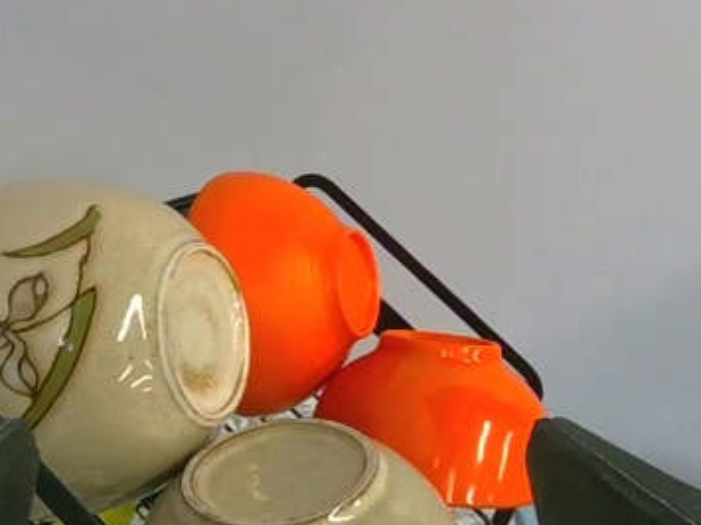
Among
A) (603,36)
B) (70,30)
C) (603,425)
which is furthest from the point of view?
(603,425)

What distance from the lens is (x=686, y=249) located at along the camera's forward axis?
0.825m

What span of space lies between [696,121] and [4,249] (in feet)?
2.147

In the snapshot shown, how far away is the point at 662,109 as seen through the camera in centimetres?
73.7

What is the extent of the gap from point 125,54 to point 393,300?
336mm

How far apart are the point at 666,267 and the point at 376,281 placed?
541 millimetres

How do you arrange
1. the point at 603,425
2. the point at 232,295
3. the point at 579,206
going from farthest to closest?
the point at 603,425
the point at 579,206
the point at 232,295

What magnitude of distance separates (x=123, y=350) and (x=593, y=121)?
588 mm

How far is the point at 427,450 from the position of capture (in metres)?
0.327

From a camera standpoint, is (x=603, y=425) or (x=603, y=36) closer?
(x=603, y=36)

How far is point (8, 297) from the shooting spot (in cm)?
22.8

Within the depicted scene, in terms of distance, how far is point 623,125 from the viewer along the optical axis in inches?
29.19

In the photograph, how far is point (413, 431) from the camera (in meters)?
0.332

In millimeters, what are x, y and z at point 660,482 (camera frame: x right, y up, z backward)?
(39, -28, -109)

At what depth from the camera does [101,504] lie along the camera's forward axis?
24.5 cm

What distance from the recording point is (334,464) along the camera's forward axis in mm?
242

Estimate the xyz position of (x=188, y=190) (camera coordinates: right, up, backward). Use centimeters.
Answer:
(-14.2, 6.2, -73.8)

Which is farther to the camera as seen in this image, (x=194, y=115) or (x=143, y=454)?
(x=194, y=115)

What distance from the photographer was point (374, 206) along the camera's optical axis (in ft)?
2.509

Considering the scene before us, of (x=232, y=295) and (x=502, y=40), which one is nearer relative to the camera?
(x=232, y=295)

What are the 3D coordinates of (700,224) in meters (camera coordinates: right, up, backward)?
(0.323, 0.034, -0.810)

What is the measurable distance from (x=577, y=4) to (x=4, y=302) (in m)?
0.563

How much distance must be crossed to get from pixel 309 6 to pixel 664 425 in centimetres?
62.5
